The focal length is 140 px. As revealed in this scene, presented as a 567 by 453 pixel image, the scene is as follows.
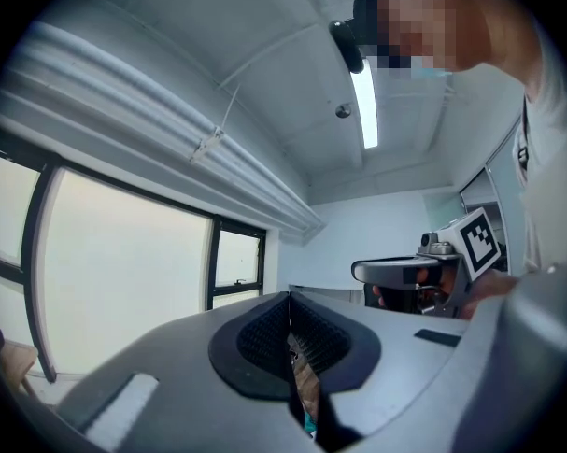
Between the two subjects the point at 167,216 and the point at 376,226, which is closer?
the point at 167,216

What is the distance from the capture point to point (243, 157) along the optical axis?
3.055ft

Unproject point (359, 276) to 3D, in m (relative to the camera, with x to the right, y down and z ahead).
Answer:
(0.094, 0.062, 0.159)

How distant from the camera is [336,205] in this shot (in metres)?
2.755

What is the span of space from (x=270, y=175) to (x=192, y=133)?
684mm

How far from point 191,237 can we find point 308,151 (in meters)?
2.395

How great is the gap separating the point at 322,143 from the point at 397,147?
1.574 metres

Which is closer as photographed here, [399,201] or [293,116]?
[293,116]

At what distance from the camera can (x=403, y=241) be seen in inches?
78.50

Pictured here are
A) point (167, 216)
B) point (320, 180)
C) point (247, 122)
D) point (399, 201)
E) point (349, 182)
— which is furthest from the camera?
point (320, 180)

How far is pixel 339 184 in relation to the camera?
9.312ft

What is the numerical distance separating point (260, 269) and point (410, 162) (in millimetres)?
3528

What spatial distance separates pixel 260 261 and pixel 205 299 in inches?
38.42

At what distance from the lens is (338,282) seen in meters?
2.362

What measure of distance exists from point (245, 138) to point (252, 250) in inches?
59.92

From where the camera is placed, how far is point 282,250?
2.188 meters

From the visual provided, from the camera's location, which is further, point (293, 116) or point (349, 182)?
point (349, 182)

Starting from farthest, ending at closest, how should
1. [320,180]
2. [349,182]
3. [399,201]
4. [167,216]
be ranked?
[320,180]
[349,182]
[399,201]
[167,216]

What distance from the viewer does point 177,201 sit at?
3.882 feet

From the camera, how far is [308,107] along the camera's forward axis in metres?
1.610

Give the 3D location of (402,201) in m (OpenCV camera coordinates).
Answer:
(2.190, -0.462, 2.127)

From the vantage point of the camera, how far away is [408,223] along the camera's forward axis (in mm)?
1997

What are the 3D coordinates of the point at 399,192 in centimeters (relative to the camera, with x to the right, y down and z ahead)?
(219.1, -63.4, 218.4)
